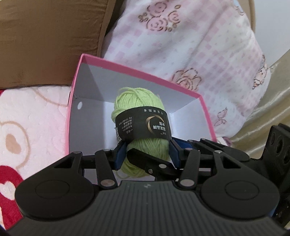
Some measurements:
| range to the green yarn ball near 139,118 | 15 cm. |
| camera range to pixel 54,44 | 15 cm. |
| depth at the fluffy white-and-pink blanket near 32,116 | 17 cm. |
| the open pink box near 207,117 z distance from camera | 30 cm. |
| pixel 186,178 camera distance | 6 cm. |
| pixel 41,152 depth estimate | 16 cm. |
